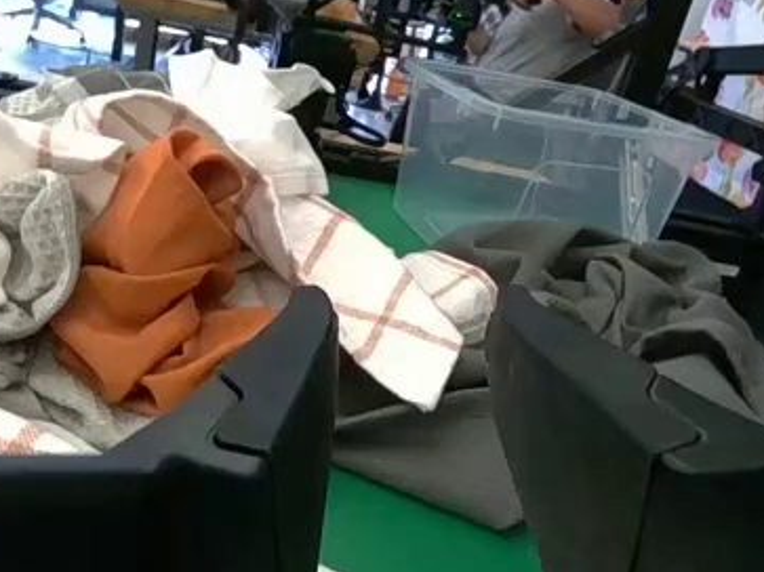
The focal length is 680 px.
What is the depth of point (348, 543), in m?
0.299
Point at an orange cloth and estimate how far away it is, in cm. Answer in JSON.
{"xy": [144, 327], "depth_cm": 33.8}
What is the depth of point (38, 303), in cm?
32.5
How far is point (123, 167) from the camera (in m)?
0.353
